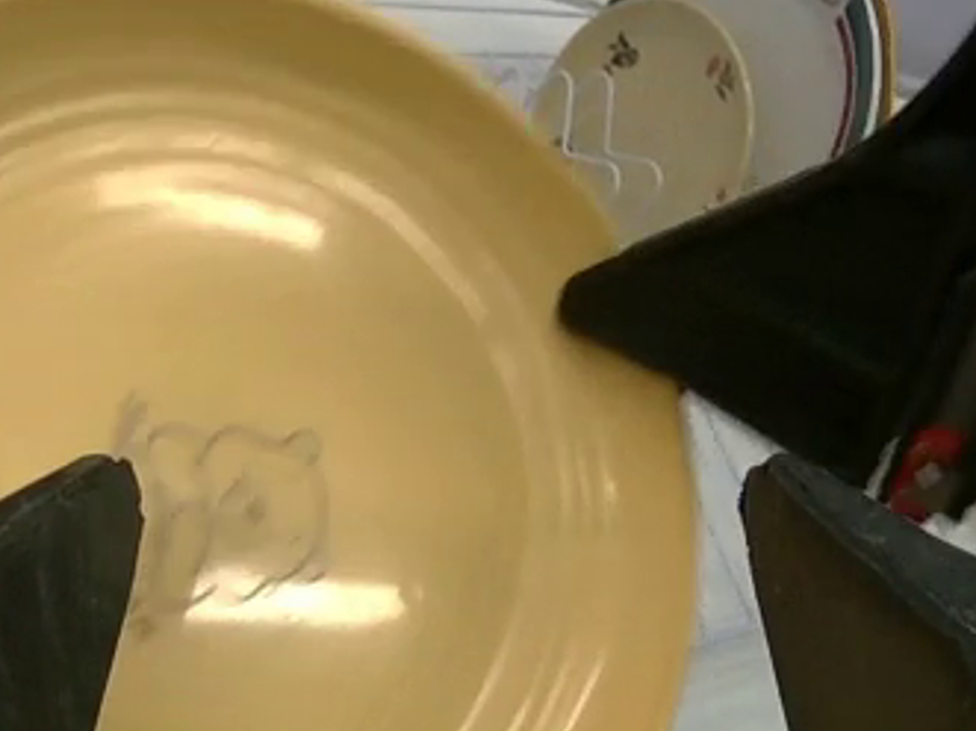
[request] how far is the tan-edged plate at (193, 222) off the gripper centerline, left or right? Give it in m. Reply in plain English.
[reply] The arm's lateral step to align the jaws with the tan-edged plate at (193, 222) is 0.055 m left.
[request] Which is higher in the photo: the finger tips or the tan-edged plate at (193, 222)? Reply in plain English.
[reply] In the photo, the tan-edged plate at (193, 222) appears higher than the finger tips.
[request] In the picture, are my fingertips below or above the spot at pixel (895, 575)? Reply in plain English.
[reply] The fingertips appear above the spot at pixel (895, 575) in the picture.
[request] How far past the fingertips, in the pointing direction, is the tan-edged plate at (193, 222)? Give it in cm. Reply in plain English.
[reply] Looking down the gripper's axis, the fingertips are behind the tan-edged plate at (193, 222) by 8.9 cm.
